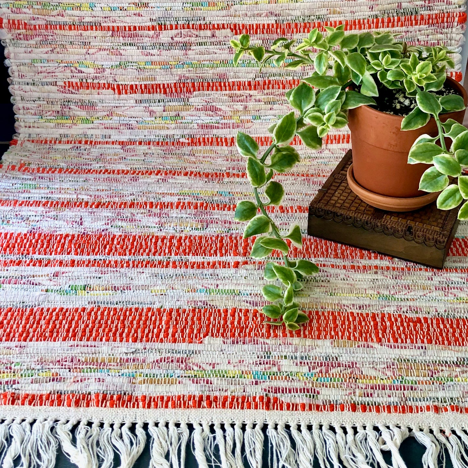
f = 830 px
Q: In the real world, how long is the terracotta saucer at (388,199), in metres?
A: 0.101
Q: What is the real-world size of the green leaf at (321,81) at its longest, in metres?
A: 0.043
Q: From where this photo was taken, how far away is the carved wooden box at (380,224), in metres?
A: 1.030
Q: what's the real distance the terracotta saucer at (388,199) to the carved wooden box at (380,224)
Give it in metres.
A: 0.032
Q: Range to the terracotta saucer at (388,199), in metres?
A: 1.022
